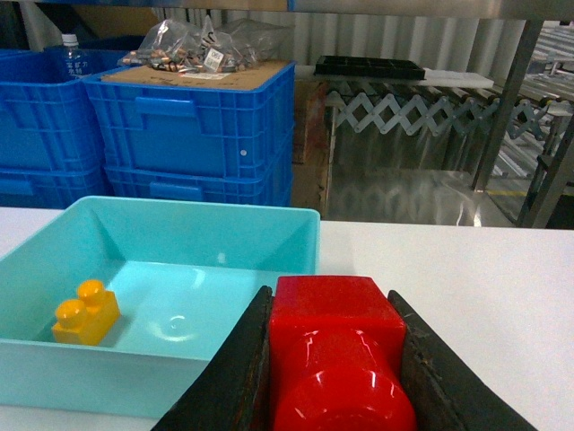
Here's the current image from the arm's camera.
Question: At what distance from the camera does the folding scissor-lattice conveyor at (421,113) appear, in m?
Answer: Somewhere near 1.456 meters.

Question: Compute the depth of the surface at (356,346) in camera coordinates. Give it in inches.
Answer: About 3.0 inches from the camera.

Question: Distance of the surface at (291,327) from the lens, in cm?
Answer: Somewhere near 8.1 centimeters.

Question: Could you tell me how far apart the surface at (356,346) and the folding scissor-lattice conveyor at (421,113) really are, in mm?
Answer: ~1547 millimeters

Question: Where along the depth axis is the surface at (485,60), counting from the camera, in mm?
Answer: It's 1903 millimeters away.

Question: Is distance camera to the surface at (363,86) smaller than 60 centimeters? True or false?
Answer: False.

